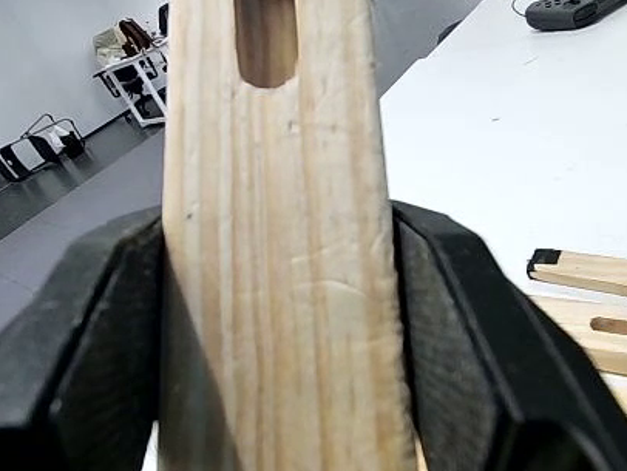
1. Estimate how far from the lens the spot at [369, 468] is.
Around 7.2 centimetres.
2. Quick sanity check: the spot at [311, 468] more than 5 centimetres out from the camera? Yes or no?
yes
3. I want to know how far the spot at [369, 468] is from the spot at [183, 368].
Just about 3.2 centimetres.
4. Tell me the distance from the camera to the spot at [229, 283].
Roughly 7.8 centimetres.
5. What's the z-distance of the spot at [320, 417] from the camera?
Depth: 7.4 centimetres.
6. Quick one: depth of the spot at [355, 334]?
Depth: 7.5 centimetres.
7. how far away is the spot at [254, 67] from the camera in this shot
Around 9.0 centimetres.
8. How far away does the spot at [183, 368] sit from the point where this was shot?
7.6 centimetres from the camera.
